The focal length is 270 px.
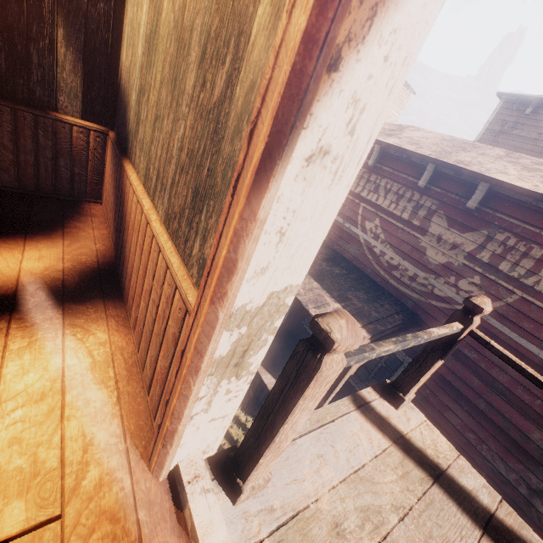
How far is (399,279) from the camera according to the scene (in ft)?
20.6

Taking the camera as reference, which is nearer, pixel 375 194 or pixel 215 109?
pixel 215 109

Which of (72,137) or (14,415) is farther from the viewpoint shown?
(72,137)

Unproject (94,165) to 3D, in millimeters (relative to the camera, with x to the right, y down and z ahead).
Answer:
(-1974, -1179, 3029)

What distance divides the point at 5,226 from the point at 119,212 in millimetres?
965

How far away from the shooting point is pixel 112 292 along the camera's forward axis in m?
2.12

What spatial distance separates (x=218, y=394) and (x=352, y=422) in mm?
1474

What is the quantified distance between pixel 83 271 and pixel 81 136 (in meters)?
1.61

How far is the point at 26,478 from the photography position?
1.09 metres

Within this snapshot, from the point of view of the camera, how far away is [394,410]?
237 centimetres

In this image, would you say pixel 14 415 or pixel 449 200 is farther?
pixel 449 200

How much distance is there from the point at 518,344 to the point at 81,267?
252 inches

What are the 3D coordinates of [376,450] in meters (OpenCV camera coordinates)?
(0.76, 1.29, 1.96)

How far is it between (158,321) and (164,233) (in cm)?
45

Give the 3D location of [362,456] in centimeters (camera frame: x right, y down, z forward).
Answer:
(63, 128, 188)

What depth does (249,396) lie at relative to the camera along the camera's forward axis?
7652 mm

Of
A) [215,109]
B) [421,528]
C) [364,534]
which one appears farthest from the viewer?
[421,528]

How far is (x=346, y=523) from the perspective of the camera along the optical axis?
1.50 meters

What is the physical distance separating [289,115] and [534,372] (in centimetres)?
225

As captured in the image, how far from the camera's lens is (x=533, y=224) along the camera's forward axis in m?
4.52

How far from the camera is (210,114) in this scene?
3.34 ft

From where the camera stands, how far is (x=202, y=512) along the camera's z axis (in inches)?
44.3

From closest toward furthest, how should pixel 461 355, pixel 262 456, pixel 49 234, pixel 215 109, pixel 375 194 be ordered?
pixel 215 109
pixel 262 456
pixel 49 234
pixel 461 355
pixel 375 194
